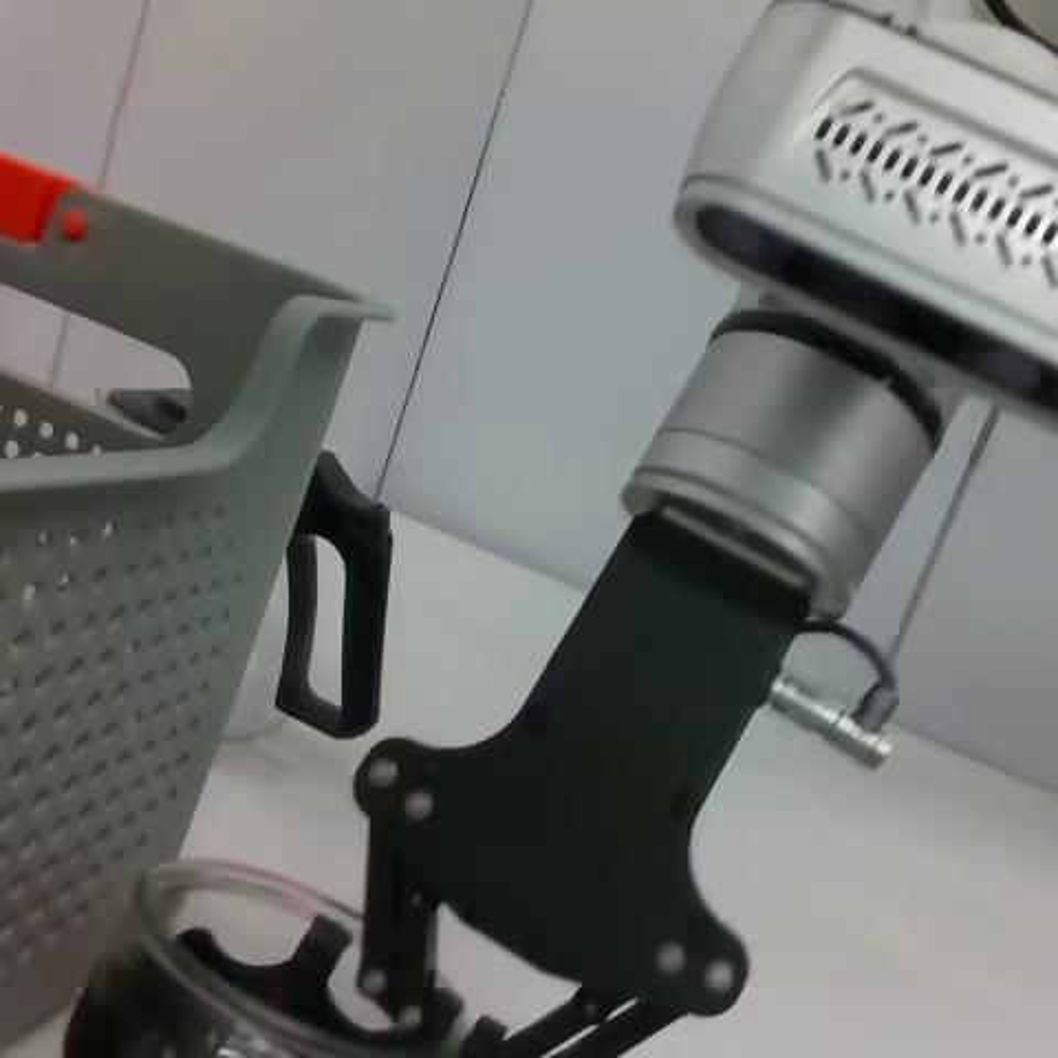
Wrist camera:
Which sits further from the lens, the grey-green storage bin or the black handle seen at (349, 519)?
The black handle.
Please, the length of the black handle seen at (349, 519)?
Approximately 102 mm.
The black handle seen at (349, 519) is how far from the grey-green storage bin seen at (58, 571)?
Approximately 237 mm.
